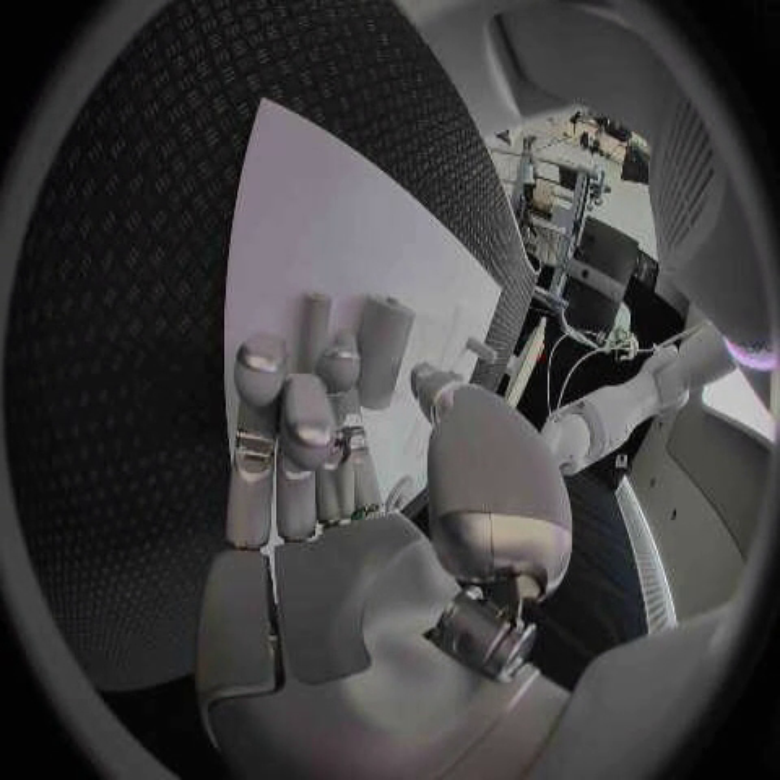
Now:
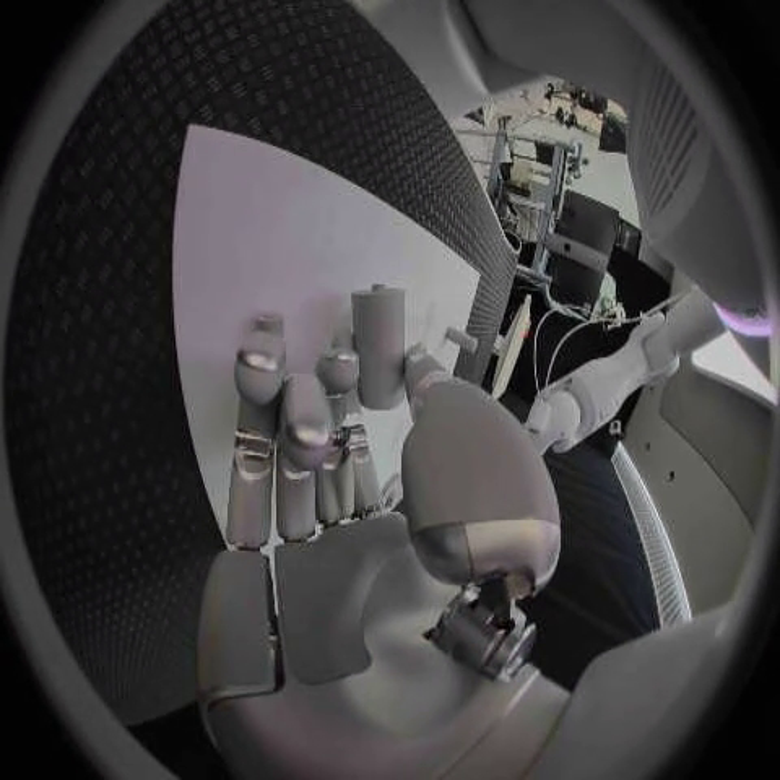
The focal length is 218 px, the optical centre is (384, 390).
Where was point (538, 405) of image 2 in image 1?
[550, 425]
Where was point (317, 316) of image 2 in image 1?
[356, 303]
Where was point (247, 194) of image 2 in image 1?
[307, 176]
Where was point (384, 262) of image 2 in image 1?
[419, 263]
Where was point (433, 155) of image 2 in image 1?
[468, 169]
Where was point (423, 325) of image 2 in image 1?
[446, 330]
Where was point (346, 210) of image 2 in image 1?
[391, 209]
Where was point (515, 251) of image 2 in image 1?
[535, 271]
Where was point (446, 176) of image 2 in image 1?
[477, 190]
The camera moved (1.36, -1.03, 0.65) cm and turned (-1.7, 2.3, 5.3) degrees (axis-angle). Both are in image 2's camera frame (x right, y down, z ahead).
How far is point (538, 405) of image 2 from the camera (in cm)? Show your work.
Match in image 1: (550, 425)
Lens distortion: too large to triangulate
Estimated depth ≈ 35.4 cm
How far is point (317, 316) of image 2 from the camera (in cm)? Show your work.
Match in image 1: (356, 303)
Lens distortion: too large to triangulate
Estimated depth ≈ 12.9 cm
